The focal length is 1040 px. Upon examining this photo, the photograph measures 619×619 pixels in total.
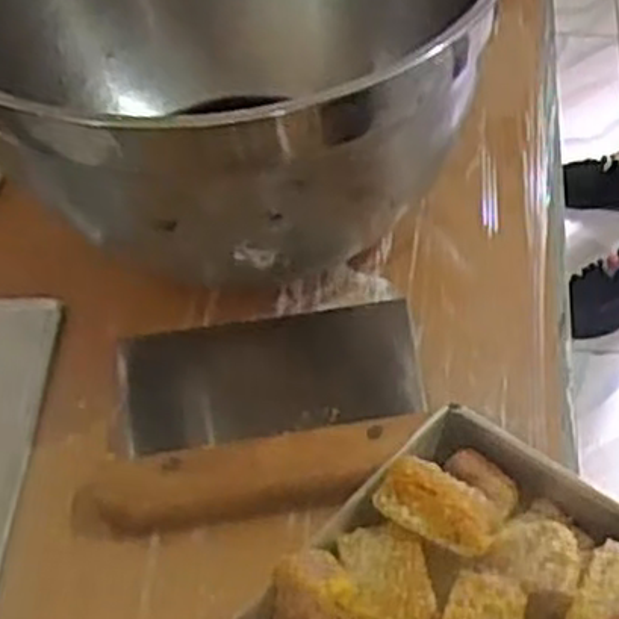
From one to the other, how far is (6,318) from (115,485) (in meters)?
0.134

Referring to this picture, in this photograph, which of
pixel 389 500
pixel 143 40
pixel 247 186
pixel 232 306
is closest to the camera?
pixel 389 500

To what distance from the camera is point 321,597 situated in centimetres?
36.6

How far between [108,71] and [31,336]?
5.91 inches

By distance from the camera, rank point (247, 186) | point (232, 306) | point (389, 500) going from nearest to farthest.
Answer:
1. point (389, 500)
2. point (247, 186)
3. point (232, 306)

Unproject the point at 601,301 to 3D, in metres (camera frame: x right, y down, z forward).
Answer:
(0.468, -0.013, 1.630)

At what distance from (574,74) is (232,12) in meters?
1.577

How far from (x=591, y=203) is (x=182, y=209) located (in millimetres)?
1462

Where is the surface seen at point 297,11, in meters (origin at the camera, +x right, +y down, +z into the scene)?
(-0.004, -0.172, 0.637)

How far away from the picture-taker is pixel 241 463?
0.464 m

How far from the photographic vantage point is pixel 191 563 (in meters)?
0.459

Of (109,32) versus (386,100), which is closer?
(386,100)

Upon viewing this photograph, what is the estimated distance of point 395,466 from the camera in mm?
402

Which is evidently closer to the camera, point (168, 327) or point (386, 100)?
point (386, 100)

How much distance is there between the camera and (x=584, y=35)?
7.276ft

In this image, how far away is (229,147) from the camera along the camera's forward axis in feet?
1.364

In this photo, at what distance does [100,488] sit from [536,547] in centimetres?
20.0

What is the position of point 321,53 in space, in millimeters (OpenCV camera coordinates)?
(9, -148, 634)

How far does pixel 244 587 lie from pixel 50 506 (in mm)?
99

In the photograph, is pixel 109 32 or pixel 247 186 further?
pixel 109 32

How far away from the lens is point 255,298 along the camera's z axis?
548 millimetres

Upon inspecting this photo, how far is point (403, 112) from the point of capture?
435mm

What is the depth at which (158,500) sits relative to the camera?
0.461 m
